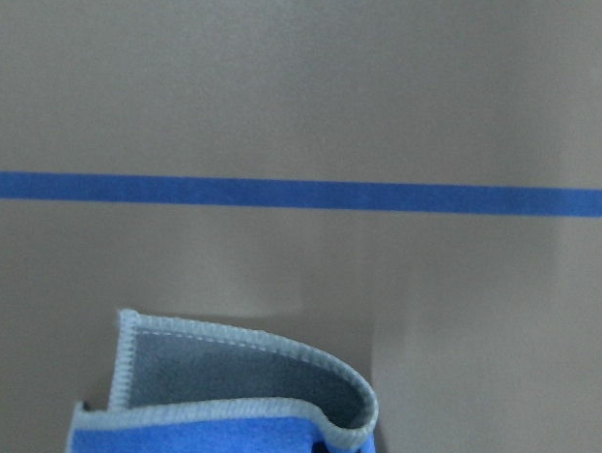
Operator: Tell me how far into the scene pixel 357,345 sits, measured from the camera. Say it as you would aloud.
Robot: Seventeen centimetres.
Operator: Estimate how far from the lens pixel 465,301 is. Say it as you would aloud.
Robot: Seventeen centimetres.
Operator: Find the depth of pixel 381,40. Say it as you would aloud.
Robot: Sixteen centimetres.
Operator: i need the depth for pixel 200,196
Say it as you would aloud.
Robot: Seventeen centimetres.
Operator: How far does pixel 285,313 lie from the point of view of this shot? Say it as you would aloud.
Robot: Seventeen centimetres.
Operator: how far is pixel 285,313 from pixel 200,196 in real life
Say it as you would aloud.
Robot: Five centimetres.
Operator: Distance of pixel 66,51 from the lens? Say it as you would aloud.
Robot: Sixteen centimetres.
